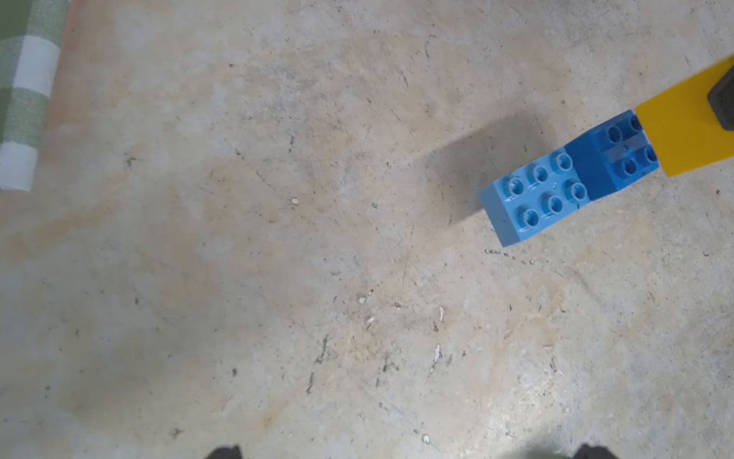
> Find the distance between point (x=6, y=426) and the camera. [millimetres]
Relative to the camera, point (x=6, y=426) sits at a depth of 191 millimetres.
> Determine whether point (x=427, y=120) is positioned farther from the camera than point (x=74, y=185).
Yes
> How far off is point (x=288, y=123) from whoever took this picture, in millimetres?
The depth of point (x=288, y=123) is 240 millimetres.
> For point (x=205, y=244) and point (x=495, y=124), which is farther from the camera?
Of point (x=205, y=244) and point (x=495, y=124), the one with the larger depth is point (x=495, y=124).
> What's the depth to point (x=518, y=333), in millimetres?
Point (x=518, y=333) lies at roughly 247 millimetres from the camera.
